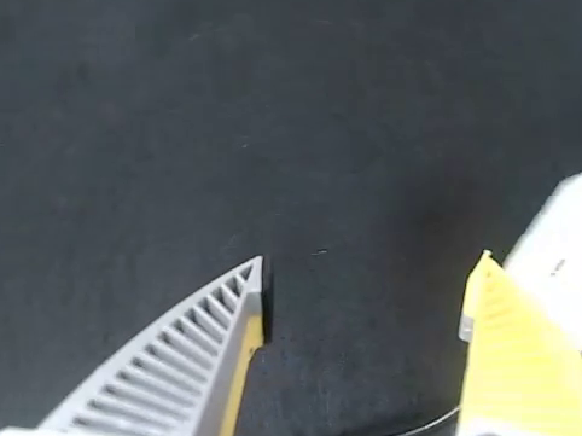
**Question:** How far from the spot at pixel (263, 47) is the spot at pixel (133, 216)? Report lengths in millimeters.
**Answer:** It's about 80 millimeters.

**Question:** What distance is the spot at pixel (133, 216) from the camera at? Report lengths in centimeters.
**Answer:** 20.6 centimeters from the camera.

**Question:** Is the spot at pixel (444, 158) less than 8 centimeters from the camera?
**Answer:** No

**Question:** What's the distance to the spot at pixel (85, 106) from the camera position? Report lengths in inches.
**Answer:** Roughly 8.4 inches from the viewpoint.

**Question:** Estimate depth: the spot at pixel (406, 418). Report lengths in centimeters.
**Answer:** 18.3 centimeters or so.

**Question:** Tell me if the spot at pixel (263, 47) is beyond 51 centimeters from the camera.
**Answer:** No

